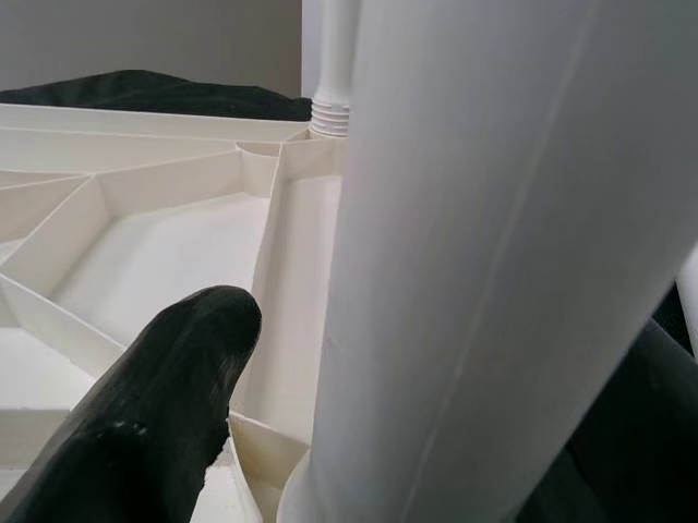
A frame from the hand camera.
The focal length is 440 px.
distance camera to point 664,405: 6.0 cm.
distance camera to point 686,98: 4.1 cm.
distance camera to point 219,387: 7.2 cm.
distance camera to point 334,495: 7.3 cm.
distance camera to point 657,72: 3.9 cm.
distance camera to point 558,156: 4.3 cm.
